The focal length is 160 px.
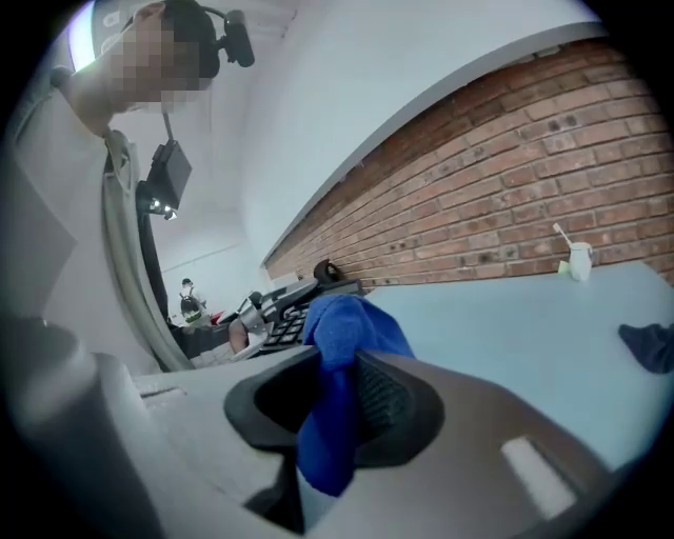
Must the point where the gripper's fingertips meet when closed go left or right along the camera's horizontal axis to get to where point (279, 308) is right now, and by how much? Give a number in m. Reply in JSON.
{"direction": "left", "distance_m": 0.088}

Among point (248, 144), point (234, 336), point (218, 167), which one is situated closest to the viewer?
point (234, 336)

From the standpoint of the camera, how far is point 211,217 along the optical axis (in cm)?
286.6

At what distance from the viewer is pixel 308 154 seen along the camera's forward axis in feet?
2.692

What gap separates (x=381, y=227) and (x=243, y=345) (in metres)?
0.773

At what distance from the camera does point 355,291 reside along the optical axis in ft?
0.802

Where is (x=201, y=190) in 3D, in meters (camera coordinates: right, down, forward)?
(-2.447, -1.420, 2.181)

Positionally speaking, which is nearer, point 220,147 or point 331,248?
point 331,248

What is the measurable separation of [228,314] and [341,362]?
0.783ft

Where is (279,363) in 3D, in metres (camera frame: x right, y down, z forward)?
(-0.031, 0.051, 0.075)

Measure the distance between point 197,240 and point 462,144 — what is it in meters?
4.156

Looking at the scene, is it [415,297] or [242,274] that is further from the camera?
[242,274]

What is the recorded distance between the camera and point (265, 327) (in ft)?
0.708

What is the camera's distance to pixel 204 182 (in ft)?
6.777

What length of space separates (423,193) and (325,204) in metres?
0.686

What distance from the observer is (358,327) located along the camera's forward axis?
0.347 ft

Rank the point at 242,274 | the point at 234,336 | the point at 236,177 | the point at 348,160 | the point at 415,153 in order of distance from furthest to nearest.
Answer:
the point at 242,274, the point at 236,177, the point at 348,160, the point at 415,153, the point at 234,336

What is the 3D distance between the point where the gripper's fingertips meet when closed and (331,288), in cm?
16.4

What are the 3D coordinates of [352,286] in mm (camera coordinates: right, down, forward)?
(23, 29, 255)

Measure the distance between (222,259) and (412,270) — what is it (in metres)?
3.660

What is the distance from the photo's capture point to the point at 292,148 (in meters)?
0.916

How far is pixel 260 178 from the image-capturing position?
1.536 m

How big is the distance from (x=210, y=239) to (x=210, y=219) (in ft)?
1.461

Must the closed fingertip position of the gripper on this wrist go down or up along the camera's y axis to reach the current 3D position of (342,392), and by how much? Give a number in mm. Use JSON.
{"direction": "down", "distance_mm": 28}

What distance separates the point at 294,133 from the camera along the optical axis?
83.5 centimetres

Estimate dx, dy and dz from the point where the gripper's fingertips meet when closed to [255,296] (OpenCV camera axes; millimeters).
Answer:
(-139, -4, 156)
